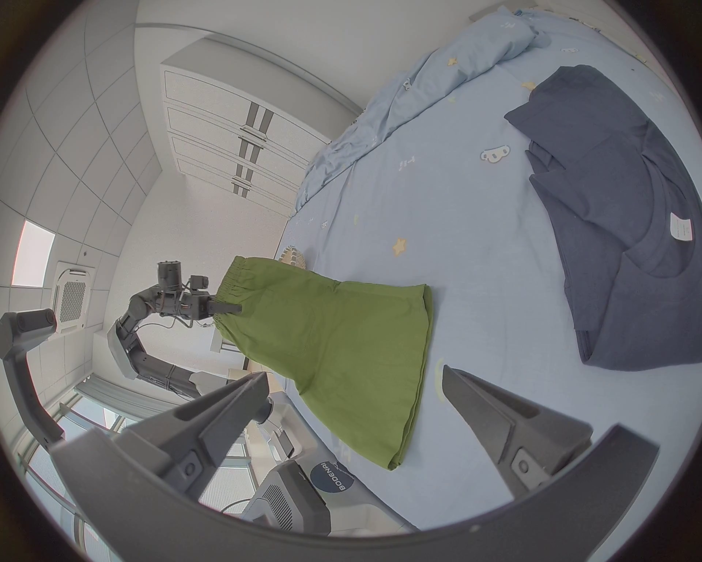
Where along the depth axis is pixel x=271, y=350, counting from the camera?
0.373 metres
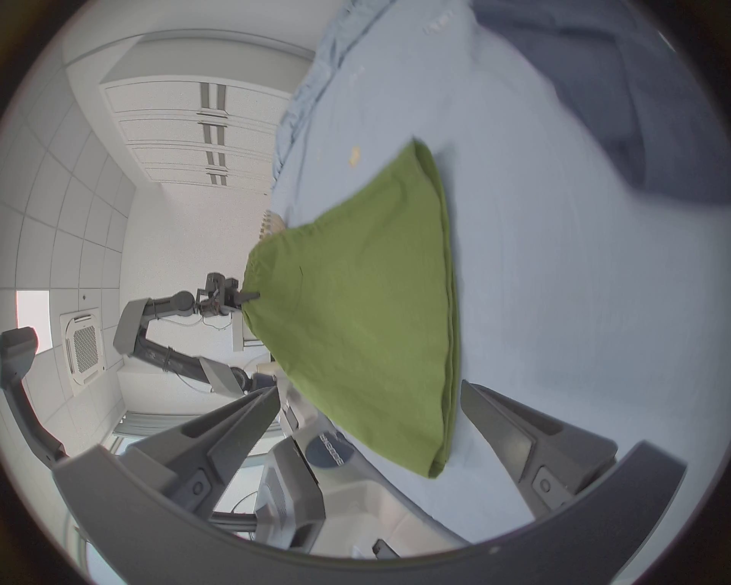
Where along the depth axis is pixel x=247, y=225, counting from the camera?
2.392 metres
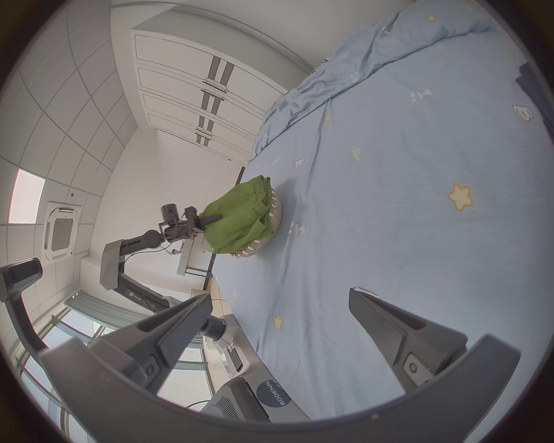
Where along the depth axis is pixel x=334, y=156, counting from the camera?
0.348 metres
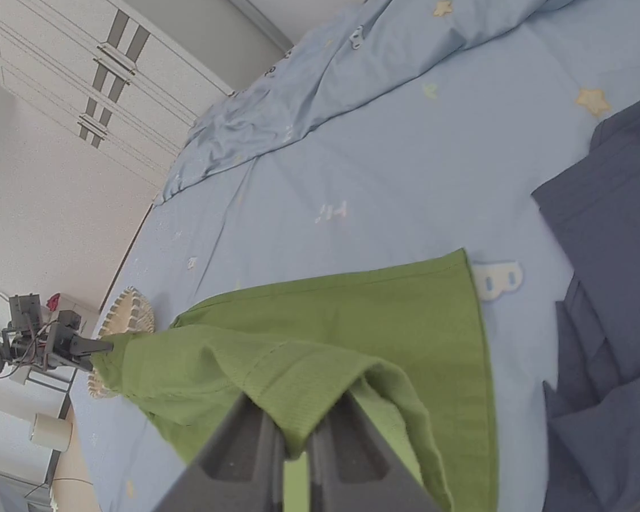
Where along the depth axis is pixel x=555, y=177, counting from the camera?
0.208 metres
